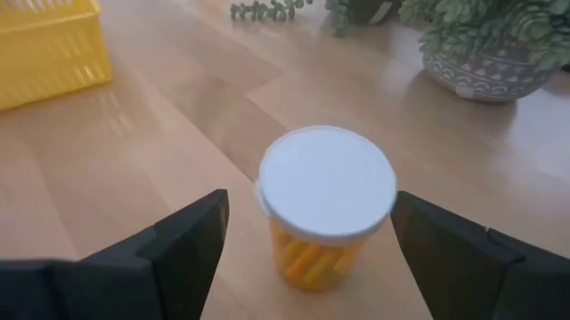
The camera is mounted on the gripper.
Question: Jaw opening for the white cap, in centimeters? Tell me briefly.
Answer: It measures about 4.3 cm.

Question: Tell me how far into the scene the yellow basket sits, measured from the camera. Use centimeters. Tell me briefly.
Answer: About 20.0 cm.

